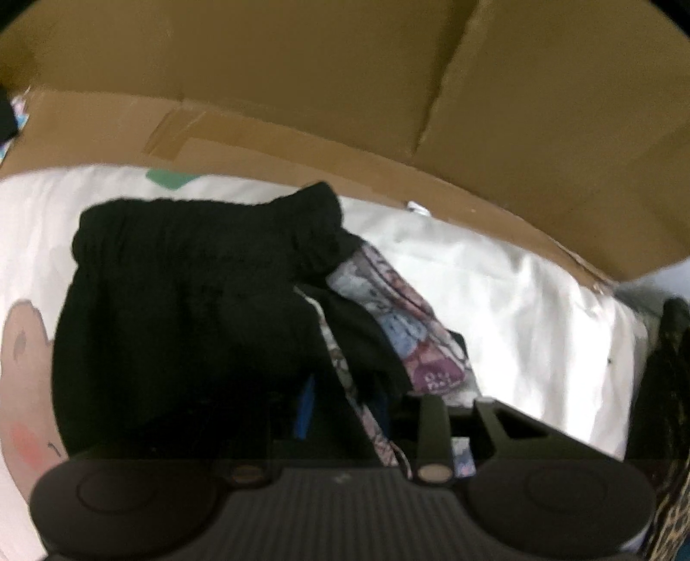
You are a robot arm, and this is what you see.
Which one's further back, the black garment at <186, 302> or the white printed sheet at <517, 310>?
the white printed sheet
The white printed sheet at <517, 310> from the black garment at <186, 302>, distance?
about 19.1cm
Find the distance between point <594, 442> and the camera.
about 17.0cm
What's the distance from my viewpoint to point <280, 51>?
about 17.7cm
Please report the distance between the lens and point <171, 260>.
about 13.1cm
